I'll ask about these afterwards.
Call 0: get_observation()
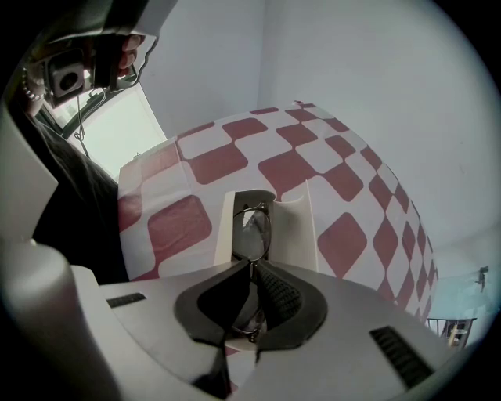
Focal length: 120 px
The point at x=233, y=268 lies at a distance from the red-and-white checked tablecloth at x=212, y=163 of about 6.0 inches.
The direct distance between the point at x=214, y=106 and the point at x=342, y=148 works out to 46.4 inches.
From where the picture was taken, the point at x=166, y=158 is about 7.2 inches away.
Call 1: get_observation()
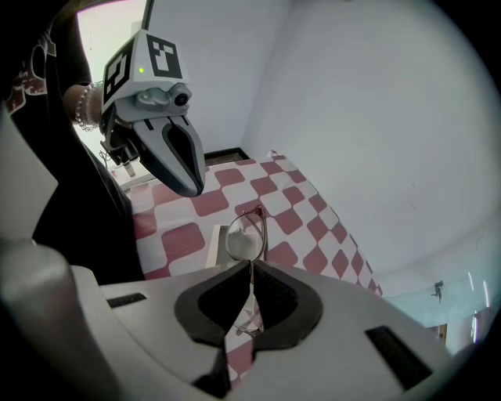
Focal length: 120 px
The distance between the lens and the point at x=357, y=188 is 27.7 inches.
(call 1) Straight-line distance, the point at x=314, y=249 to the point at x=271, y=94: 51.7 inches.
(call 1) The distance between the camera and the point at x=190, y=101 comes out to 30.0 inches.
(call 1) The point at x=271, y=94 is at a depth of 35.7 inches.
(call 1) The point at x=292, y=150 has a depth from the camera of 40.3 inches.
